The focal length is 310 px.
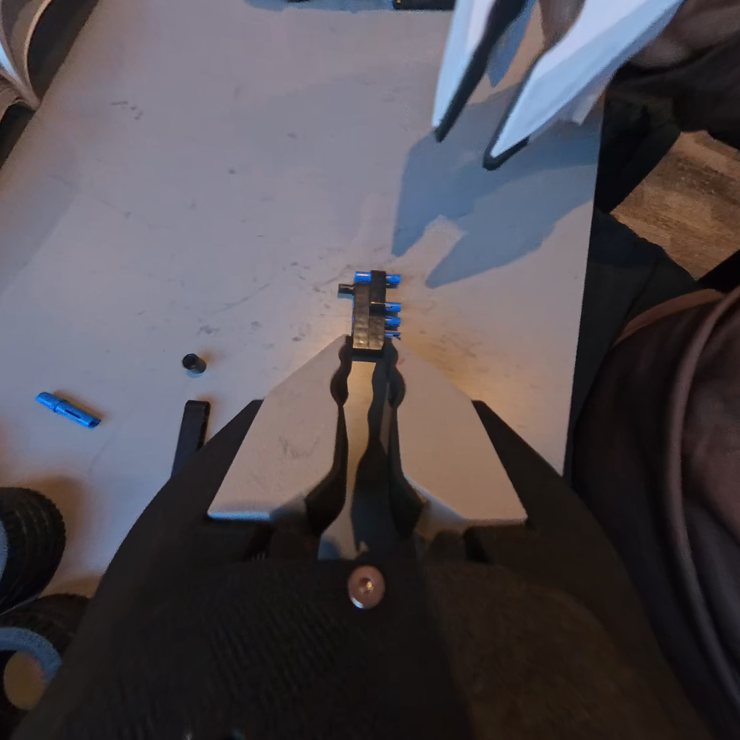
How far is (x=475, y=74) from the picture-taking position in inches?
4.49

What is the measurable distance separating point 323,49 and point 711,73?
8.89 inches

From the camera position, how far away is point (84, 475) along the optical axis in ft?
0.413

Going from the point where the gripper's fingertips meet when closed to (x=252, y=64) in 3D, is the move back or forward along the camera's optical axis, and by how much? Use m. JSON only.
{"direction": "forward", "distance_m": 0.039}

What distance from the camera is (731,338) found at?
7.67 inches

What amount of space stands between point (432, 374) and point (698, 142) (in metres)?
2.019

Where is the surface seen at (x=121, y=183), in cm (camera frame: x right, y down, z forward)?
(-12.8, -9.6, 16.0)

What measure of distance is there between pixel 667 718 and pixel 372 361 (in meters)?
0.131

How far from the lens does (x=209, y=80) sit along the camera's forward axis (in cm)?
18.4

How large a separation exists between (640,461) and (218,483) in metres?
0.258

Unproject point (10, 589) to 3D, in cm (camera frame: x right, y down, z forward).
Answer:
(-11.7, 7.1, 10.1)

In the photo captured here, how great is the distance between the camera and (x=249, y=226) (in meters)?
0.164

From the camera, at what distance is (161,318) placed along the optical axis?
146 mm

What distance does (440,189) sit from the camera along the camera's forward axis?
0.188 meters

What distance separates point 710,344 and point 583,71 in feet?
0.651

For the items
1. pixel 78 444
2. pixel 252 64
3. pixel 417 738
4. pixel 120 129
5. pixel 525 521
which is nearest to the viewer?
pixel 417 738

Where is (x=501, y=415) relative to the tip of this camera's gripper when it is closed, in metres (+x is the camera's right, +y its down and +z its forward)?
(0.067, 0.038, 0.005)

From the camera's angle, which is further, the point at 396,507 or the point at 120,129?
the point at 120,129

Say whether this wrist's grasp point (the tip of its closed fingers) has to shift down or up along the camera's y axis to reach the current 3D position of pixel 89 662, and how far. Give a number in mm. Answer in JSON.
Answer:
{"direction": "down", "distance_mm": 57}

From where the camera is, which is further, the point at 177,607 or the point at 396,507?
the point at 396,507

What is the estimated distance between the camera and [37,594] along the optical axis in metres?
0.114

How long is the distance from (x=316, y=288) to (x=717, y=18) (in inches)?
8.69

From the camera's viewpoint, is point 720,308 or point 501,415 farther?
point 720,308

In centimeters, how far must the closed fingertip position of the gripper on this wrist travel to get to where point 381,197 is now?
9.0

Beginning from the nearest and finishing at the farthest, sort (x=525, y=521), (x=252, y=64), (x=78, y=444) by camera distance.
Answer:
(x=525, y=521)
(x=78, y=444)
(x=252, y=64)

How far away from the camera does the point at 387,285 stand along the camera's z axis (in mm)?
166

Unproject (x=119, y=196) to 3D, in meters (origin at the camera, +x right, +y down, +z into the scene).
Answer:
(-0.128, -0.088, 0.158)
